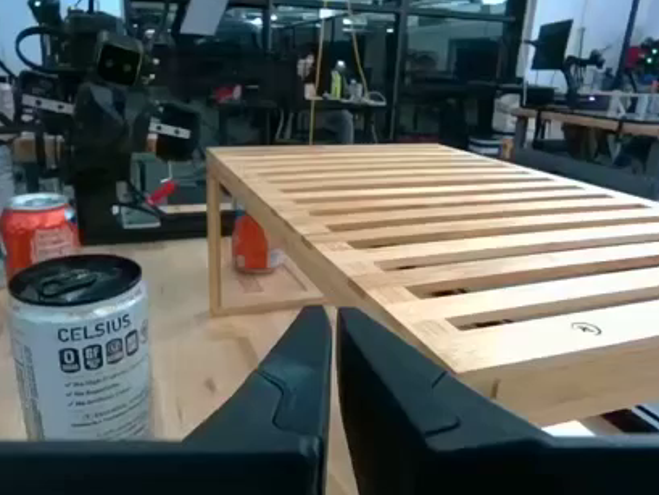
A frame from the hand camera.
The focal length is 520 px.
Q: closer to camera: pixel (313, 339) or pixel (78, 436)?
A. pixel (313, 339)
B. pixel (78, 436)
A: A
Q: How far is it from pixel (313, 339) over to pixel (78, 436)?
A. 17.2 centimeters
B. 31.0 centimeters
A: A
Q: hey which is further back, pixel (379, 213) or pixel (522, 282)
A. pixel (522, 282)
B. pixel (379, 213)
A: B
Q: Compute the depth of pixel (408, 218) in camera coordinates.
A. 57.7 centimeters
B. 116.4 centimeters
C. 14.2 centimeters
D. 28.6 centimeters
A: D
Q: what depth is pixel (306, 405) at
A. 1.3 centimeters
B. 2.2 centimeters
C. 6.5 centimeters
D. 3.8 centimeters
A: C
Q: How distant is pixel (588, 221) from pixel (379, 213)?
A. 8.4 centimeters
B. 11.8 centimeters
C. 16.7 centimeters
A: B
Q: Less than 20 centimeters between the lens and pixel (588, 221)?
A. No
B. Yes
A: A
